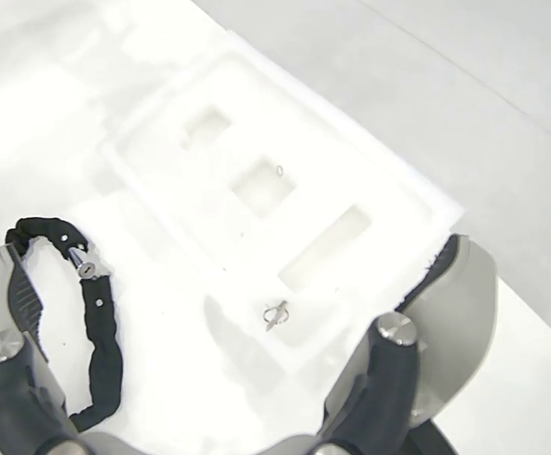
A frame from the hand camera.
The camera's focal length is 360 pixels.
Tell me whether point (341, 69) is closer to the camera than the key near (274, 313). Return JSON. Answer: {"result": false}
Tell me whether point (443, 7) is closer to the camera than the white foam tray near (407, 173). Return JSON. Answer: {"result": false}
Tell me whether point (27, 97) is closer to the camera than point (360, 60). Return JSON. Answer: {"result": true}
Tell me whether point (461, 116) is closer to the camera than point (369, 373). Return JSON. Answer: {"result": false}
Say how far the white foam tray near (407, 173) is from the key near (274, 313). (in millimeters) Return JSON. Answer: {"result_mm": 175}
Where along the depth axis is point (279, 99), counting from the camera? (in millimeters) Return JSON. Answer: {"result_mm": 371}
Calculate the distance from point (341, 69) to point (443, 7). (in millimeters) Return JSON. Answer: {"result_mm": 400}
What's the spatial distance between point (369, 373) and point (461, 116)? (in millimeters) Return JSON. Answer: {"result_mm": 1185}
